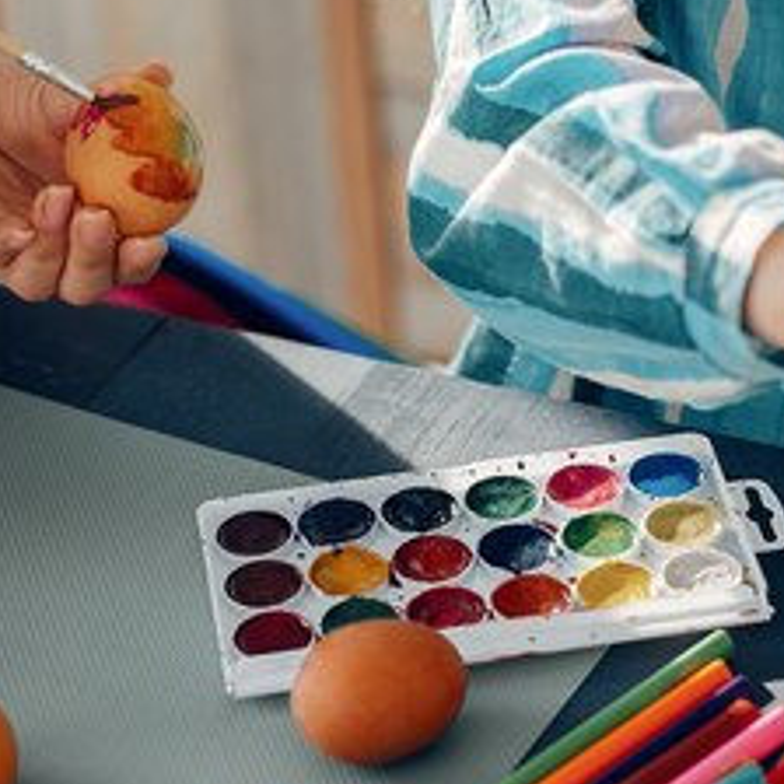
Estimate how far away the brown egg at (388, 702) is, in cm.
93.9
